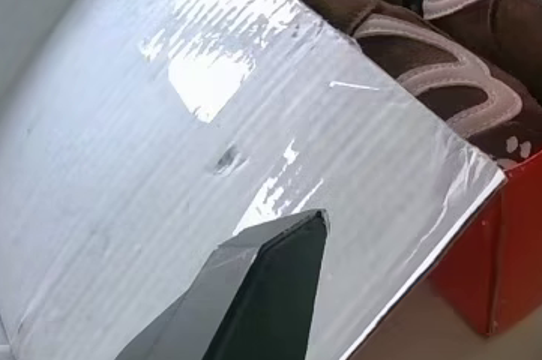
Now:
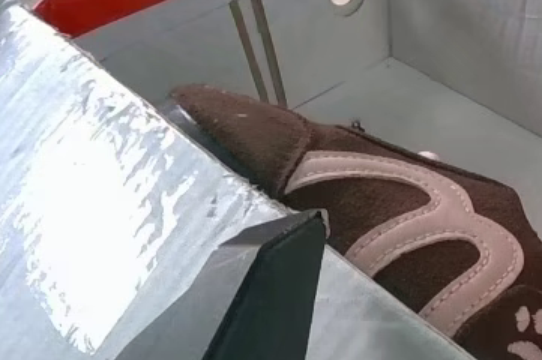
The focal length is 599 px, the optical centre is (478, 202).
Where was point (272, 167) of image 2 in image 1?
[344, 19]
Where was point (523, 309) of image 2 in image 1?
[513, 138]
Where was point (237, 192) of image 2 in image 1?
[313, 21]
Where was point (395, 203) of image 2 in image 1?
[432, 57]
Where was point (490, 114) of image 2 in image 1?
hidden
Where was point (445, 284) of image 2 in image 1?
[456, 112]
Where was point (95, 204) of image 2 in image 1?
[217, 29]
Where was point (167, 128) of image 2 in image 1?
out of view
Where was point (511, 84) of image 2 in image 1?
out of view
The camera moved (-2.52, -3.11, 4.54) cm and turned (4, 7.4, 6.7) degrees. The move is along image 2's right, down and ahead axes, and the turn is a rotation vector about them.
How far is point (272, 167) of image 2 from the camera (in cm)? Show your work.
Match in image 1: (344, 19)
Lens distortion: small
Corrected for the turn = (344, 19) rotated by (-4, -7.4, -6.7) degrees = (244, 79)
Parallax in y = 79 − 167 = -88 px
Pixels from centre = 79 − 202 = -123 px
Depth = (focal length × move down − pixels from centre × move ahead) / parallax = (599 × (-3.11) − (-123) × 4.54) / (-88) = (-1862.89 − (-558.42)) / (-88) = -1304.47 / (-88) = 14.8 cm
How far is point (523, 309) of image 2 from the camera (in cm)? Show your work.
Match in image 1: (513, 138)
Lens distortion: small
Corrected for the turn = (513, 138) rotated by (-4, -7.4, -6.7) degrees = (430, 181)
Parallax in y = 181 − 309 = -128 px
Pixels from centre = 181 − 202 = -21 px
Depth = (focal length × move down − pixels from centre × move ahead) / parallax = (599 × (-3.11) − (-21) × 4.54) / (-128) = (-1862.89 − (-95.34)) / (-128) = -1767.55 / (-128) = 13.8 cm
